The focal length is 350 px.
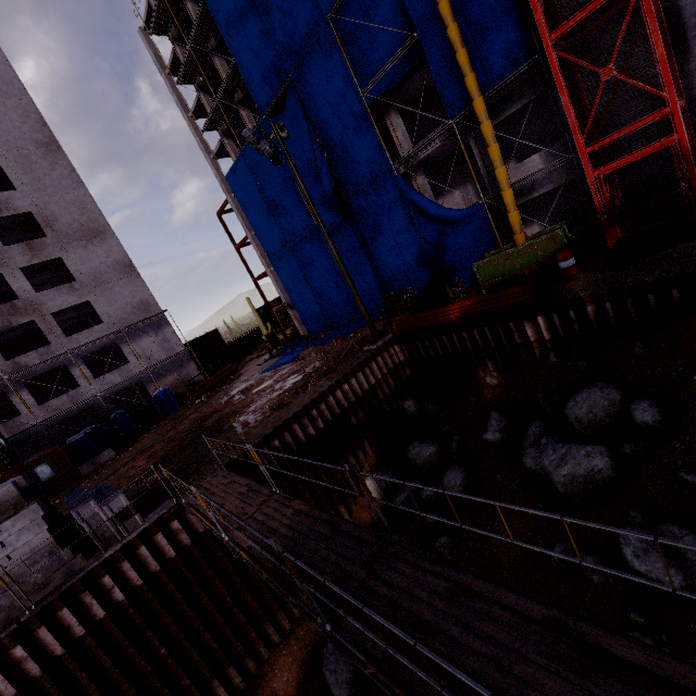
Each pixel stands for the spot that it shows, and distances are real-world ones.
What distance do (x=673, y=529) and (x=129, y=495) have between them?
1660 centimetres

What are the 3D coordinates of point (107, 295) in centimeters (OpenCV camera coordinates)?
(-2123, -465, 3067)

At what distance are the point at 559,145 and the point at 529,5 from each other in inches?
216

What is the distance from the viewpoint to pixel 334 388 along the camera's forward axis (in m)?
15.1

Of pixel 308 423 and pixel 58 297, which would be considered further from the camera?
pixel 58 297

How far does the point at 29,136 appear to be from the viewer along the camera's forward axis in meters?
28.9

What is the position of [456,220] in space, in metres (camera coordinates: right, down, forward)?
(5.70, -6.73, 18.33)

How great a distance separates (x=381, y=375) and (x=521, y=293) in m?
7.20

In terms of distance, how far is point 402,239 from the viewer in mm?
21469

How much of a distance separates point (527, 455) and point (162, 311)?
31445 mm

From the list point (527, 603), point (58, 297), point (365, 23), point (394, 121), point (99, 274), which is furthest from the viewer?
point (99, 274)

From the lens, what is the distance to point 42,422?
25688 millimetres

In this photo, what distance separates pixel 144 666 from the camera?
32.2 ft

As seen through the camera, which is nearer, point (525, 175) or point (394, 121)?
point (525, 175)

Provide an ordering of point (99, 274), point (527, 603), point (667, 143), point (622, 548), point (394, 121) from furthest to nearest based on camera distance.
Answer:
point (99, 274), point (394, 121), point (667, 143), point (622, 548), point (527, 603)

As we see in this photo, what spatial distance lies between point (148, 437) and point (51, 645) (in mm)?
17159

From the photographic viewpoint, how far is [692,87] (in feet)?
41.2

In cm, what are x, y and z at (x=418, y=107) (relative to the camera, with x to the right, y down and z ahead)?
(461, -1583, 2288)

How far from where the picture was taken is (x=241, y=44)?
2258cm

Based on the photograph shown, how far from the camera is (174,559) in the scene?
1062 centimetres

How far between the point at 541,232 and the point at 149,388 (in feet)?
106

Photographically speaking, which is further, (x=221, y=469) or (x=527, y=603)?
(x=221, y=469)

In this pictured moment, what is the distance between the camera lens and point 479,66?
584 inches
